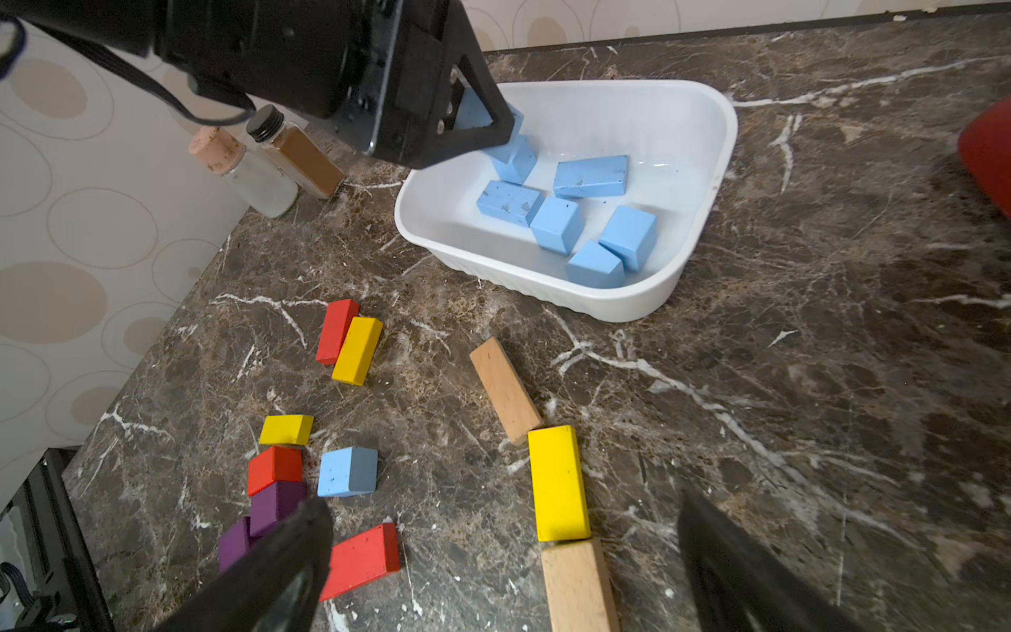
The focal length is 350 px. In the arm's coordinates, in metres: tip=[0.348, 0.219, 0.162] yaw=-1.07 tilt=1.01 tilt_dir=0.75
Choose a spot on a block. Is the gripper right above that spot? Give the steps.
Block: pixel (559, 496)
Going straight down, the gripper lands at: (596, 519)
Error right in the picture: about -0.019 m
Error up in the picture: about 0.011 m
Picture right, in the arm's axes = (cos(yaw), sin(yaw)) = (cos(-1.07), sin(-1.07)) = (0.480, -0.877)
Picture up, in the arm's axes = (-sin(yaw), cos(yaw)) = (0.877, 0.480)
Move = error right * picture right + error up * picture up = -0.019 * (0.480, -0.877) + 0.011 * (0.877, 0.480) = (0.001, 0.022) m
Goal = tip + move = (0.348, 0.219) + (0.001, 0.022) = (0.349, 0.241) m
Length of the move = sqrt(0.001^2 + 0.022^2) = 0.022 m
Lined up (within 0.02 m)? 0.022 >= 0.02, so no
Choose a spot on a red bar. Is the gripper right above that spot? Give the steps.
Red bar: pixel (366, 556)
Going straight down, the gripper lands at: (596, 519)
Error right in the picture: about -0.159 m
Error up in the picture: about -0.022 m
Picture right, in the arm's axes = (cos(yaw), sin(yaw)) = (cos(-1.07), sin(-1.07)) = (0.480, -0.877)
Picture up, in the arm's axes = (-sin(yaw), cos(yaw)) = (0.877, 0.480)
Move = error right * picture right + error up * picture up = -0.159 * (0.480, -0.877) + (-0.022) * (0.877, 0.480) = (-0.096, 0.129) m
Goal = tip + move = (0.348, 0.219) + (-0.096, 0.129) = (0.252, 0.348) m
Length of the move = sqrt((-0.096)^2 + 0.129^2) = 0.161 m
Lined up (within 0.02 m)? 0.161 >= 0.02, so no
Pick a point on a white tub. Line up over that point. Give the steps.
White tub: pixel (668, 124)
Going straight down, the gripper lands at: (596, 519)
Error right in the picture: about 0.090 m
Error up in the picture: about 0.244 m
Picture right, in the arm's axes = (cos(yaw), sin(yaw)) = (cos(-1.07), sin(-1.07)) = (0.480, -0.877)
Picture up, in the arm's axes = (-sin(yaw), cos(yaw)) = (0.877, 0.480)
Move = error right * picture right + error up * picture up = 0.090 * (0.480, -0.877) + 0.244 * (0.877, 0.480) = (0.257, 0.038) m
Goal = tip + move = (0.348, 0.219) + (0.257, 0.038) = (0.605, 0.257) m
Length of the move = sqrt(0.257^2 + 0.038^2) = 0.260 m
Already lined up (within 0.02 m)? 0.260 >= 0.02, so no
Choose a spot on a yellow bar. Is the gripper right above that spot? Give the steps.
Yellow bar: pixel (353, 365)
Going straight down, the gripper lands at: (596, 519)
Error right in the picture: about -0.205 m
Error up in the picture: about 0.115 m
Picture right, in the arm's axes = (cos(yaw), sin(yaw)) = (cos(-1.07), sin(-1.07)) = (0.480, -0.877)
Picture up, in the arm's axes = (-sin(yaw), cos(yaw)) = (0.877, 0.480)
Move = error right * picture right + error up * picture up = -0.205 * (0.480, -0.877) + 0.115 * (0.877, 0.480) = (0.002, 0.235) m
Goal = tip + move = (0.348, 0.219) + (0.002, 0.235) = (0.350, 0.454) m
Length of the move = sqrt(0.002^2 + 0.235^2) = 0.235 m
Lined up (within 0.02 m)? 0.235 >= 0.02, so no
